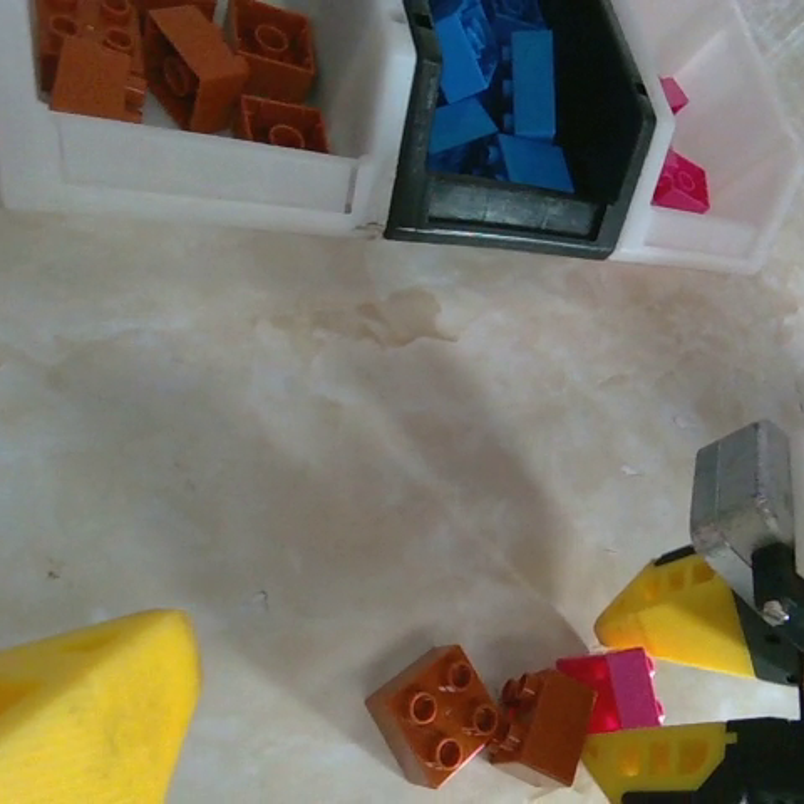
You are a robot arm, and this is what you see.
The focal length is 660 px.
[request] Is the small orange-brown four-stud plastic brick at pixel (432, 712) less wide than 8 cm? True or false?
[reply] true
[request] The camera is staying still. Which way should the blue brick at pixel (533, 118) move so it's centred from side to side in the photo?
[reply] left
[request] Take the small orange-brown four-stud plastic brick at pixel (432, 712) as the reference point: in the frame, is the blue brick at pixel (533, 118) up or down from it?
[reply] up
